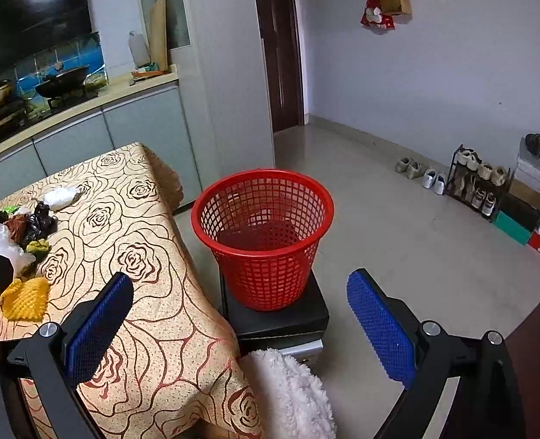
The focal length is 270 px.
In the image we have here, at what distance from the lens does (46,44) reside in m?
0.818

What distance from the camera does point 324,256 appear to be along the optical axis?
1.176 metres

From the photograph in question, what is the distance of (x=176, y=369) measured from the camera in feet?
0.633

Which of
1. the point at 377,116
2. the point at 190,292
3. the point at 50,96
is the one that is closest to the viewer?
the point at 190,292

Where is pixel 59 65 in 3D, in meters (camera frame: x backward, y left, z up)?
(-0.841, 1.039, 0.767)

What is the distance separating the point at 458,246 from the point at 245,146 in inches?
47.36

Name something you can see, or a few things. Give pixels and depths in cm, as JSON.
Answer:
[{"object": "black box", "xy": [277, 318], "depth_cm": 43.7}, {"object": "white fleece", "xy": [285, 404], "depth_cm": 26.2}, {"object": "red basket", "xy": [264, 236], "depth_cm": 52.1}]

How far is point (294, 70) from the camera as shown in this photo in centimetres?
211.9

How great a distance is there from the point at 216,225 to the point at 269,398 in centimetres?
28.5

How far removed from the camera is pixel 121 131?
3.349 feet

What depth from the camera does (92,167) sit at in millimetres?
540

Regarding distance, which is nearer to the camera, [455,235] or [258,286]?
[258,286]

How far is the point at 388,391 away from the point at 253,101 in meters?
1.252

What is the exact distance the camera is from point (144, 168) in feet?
1.624

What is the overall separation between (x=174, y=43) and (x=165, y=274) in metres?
1.141

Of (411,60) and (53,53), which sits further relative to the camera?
(411,60)

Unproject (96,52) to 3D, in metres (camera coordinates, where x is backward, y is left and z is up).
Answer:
(-1.103, 1.027, 1.008)

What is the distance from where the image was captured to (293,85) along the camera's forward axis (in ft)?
7.202
